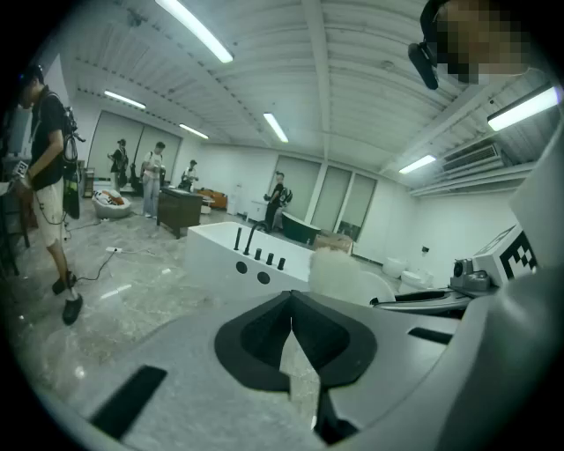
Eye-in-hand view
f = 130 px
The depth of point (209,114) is 9 feet.
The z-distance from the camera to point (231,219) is 13 feet.
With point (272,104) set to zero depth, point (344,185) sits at 6 feet.
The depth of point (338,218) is 13 feet.
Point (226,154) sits 15 feet from the camera.
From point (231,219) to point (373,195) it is 15 feet.
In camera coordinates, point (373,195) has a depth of 12 feet.
